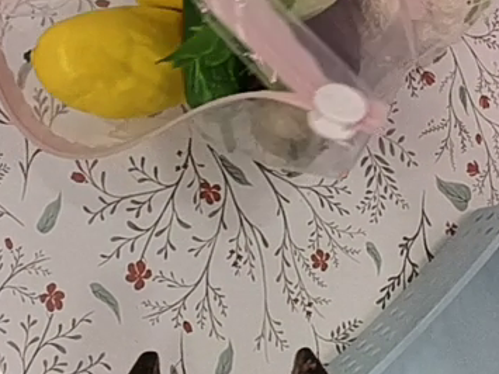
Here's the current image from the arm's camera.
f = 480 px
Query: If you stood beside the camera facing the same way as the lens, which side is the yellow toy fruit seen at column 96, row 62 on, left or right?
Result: left
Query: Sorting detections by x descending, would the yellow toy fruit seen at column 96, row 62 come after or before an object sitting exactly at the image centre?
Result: after
